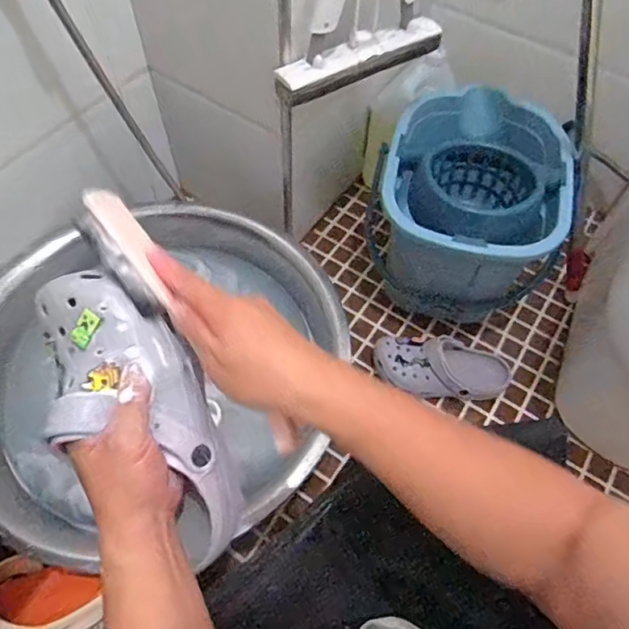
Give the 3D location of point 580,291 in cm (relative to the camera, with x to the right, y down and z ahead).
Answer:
(55.8, -4.8, 104.3)

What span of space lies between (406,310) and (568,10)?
59.8 centimetres

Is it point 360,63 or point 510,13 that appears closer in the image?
point 360,63

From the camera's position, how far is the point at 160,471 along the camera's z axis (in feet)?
1.115

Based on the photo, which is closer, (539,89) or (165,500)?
(165,500)

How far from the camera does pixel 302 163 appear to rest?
1015 millimetres

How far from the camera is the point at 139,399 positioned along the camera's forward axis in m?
0.340

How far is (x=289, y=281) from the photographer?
897 millimetres

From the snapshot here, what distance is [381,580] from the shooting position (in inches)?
16.79

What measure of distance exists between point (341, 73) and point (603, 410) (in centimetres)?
83.1

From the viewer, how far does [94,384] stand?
1.121 ft

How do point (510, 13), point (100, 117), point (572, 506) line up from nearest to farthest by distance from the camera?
point (572, 506) < point (100, 117) < point (510, 13)

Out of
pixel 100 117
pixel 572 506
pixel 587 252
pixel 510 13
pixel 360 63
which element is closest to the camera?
pixel 572 506

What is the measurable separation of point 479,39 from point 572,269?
1.701 feet

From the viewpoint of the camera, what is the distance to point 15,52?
2.280ft

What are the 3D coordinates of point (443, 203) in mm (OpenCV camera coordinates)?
(229, -196, 878)

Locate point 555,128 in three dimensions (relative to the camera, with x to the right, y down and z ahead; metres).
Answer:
(0.422, -0.326, 0.870)

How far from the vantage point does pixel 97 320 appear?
1.146 ft

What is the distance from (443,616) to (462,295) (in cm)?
68.1

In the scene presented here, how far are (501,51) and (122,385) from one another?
40.53 inches

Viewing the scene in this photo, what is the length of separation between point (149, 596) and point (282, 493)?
0.372 m

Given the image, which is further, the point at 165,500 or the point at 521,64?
the point at 521,64

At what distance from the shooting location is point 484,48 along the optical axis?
1.040m
